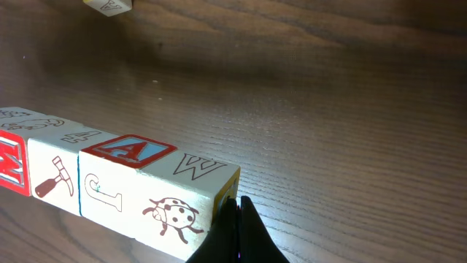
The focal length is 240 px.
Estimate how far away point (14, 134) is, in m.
0.110
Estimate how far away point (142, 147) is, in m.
0.113
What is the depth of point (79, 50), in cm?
24.7
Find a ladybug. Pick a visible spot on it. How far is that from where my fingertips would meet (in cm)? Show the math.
Where the fingertips would meet: pixel (230, 217), depth ≈ 9.5 cm
Ladybug: pixel (172, 212), depth ≈ 8.6 cm
Ahead = object depth - fingertip depth = 8.6 - 9.5 = -0.9 cm
Right of the fingertips ≈ -2.1 cm
Down from the fingertips ≈ -0.5 cm
Straight-line distance = sqrt(ahead^2 + right^2 + down^2) = sqrt((-0.9)^2 + (-2.1)^2 + (-0.5)^2) = 2.3 cm
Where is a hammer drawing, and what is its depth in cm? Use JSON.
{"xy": [47, 185], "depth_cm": 10.6}
